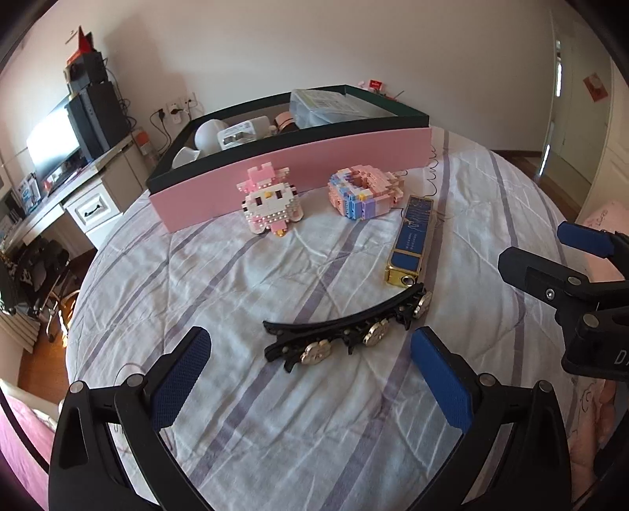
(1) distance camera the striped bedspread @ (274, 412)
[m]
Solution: 0.096 m.
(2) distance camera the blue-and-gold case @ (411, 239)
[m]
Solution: 0.144 m.
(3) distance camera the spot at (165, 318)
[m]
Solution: 0.140 m.
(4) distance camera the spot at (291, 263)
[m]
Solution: 0.160 m.
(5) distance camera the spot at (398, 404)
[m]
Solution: 0.090 m.
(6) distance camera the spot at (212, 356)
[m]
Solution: 0.119 m.
